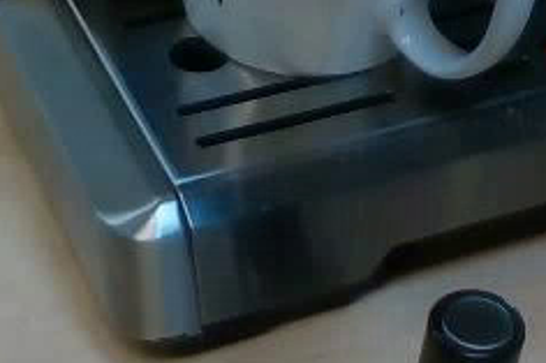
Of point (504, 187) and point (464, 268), point (504, 187) is higher.
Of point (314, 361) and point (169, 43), point (169, 43) is higher.
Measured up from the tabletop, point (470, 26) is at 5.4 cm.
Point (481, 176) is 4.3 cm above the tabletop.
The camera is 32.7 cm above the tabletop.
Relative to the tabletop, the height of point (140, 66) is 5.7 cm.
